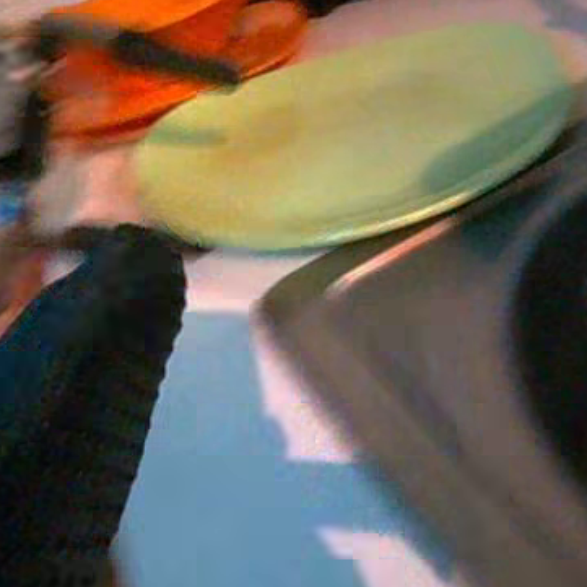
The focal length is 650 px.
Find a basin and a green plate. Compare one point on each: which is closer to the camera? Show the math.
Basin: at (441, 335), depth ≈ 21.1 cm
Green plate: at (365, 140), depth ≈ 33.3 cm
Comparison: 21.1 < 33.3
Closer to the camera: basin
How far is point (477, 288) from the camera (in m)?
0.23
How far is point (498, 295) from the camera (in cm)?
22.6
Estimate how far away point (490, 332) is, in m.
0.21
